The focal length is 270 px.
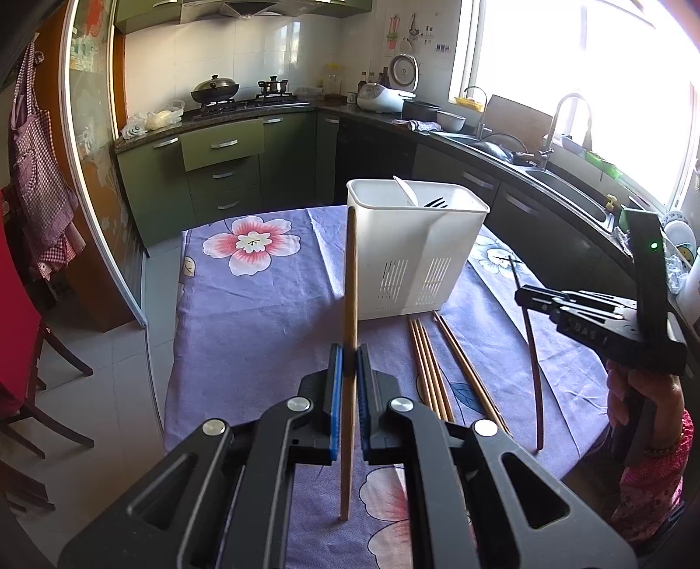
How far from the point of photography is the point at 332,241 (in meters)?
0.448

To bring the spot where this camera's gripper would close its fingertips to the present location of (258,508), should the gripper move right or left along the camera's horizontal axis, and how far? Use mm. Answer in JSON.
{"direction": "left", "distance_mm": 19}

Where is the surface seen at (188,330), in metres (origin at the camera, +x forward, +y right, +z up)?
(0.295, -0.201, -0.055)

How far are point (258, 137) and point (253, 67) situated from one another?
2.740ft

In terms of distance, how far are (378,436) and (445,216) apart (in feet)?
0.707

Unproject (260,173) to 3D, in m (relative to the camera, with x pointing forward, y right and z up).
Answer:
(1.554, -0.559, 0.728)

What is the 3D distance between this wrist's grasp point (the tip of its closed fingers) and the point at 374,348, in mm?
180

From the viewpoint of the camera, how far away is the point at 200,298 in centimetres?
33.4

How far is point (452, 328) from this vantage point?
0.333 metres

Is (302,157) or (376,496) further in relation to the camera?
(302,157)

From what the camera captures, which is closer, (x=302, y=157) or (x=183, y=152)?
(x=183, y=152)

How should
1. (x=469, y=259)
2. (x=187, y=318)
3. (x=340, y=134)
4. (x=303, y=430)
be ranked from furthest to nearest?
1. (x=340, y=134)
2. (x=469, y=259)
3. (x=187, y=318)
4. (x=303, y=430)

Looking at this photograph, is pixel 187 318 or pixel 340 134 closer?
pixel 187 318

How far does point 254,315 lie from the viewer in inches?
12.78

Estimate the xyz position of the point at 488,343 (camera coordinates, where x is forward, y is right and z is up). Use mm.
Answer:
(318, 187, -75)

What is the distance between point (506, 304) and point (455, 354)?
149 millimetres

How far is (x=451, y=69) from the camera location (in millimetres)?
1125

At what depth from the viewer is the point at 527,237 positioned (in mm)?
718

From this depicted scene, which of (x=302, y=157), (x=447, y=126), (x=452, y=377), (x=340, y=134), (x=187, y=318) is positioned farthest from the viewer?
(x=302, y=157)

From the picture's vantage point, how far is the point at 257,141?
132.4 centimetres

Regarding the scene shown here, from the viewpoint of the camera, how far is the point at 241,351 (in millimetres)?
285

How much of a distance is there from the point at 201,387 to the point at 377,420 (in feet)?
0.804

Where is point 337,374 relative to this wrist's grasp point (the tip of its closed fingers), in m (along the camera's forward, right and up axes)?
(-0.033, -0.004, 0.002)

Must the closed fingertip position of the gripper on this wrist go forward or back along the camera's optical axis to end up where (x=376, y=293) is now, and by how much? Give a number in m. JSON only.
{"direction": "forward", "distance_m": 0.170}

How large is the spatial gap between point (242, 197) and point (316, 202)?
571 mm

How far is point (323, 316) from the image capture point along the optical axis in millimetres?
333

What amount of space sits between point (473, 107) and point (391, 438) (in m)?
1.660
